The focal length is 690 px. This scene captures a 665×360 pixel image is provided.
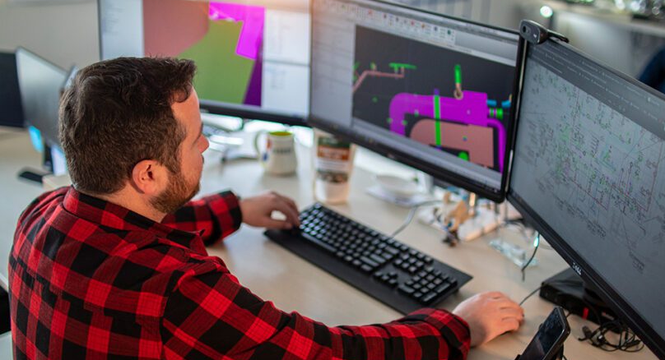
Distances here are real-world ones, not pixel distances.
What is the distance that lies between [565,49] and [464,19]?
0.29 m

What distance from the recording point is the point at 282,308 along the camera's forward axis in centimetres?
134

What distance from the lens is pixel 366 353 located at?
3.50 ft

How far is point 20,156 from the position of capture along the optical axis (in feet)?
7.13

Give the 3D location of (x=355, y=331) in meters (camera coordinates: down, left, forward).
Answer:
(0.24, -0.04, 1.10)

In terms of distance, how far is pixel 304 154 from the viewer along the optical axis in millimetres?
2137

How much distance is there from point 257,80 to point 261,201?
0.45 m

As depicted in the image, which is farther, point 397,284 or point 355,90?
point 355,90

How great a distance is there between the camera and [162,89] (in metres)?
1.02

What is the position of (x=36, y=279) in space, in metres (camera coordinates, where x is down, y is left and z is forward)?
(0.15, 0.43, 1.01)

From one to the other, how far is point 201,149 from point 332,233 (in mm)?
556

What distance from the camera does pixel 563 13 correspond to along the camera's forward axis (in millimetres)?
5136

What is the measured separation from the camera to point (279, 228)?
1.62 m

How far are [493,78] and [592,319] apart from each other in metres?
0.51

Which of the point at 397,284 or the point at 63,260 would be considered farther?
the point at 397,284

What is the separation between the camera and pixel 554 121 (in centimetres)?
125

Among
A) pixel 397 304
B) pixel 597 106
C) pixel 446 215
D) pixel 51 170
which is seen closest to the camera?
pixel 597 106

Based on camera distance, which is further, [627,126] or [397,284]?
[397,284]

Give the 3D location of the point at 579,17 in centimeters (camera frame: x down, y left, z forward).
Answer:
(-118, -180, 501)

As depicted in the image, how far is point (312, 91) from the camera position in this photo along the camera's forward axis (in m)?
1.82

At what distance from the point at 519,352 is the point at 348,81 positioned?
2.59ft

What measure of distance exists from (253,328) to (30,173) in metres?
1.33

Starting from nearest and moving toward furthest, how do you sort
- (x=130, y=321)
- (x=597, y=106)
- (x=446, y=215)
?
(x=130, y=321)
(x=597, y=106)
(x=446, y=215)
